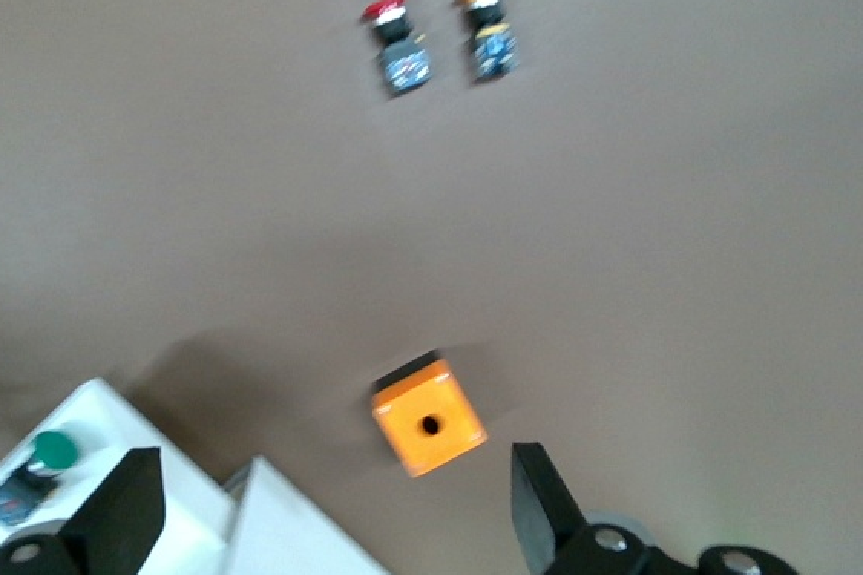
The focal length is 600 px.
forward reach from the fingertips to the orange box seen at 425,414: 0.352 m
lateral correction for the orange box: Right by 0.058 m
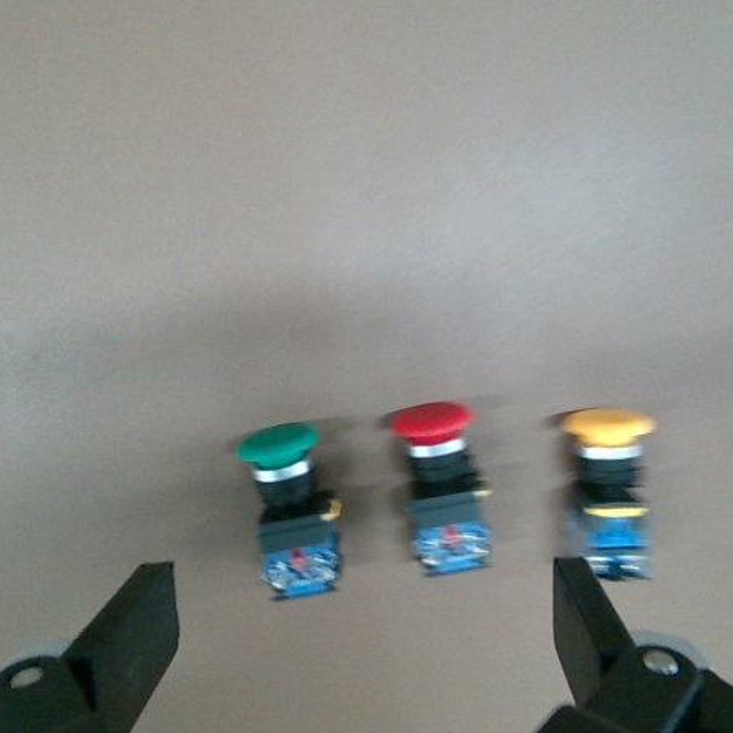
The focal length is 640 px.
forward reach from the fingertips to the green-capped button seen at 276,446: 0.136 m
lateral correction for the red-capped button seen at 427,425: Right by 0.021 m
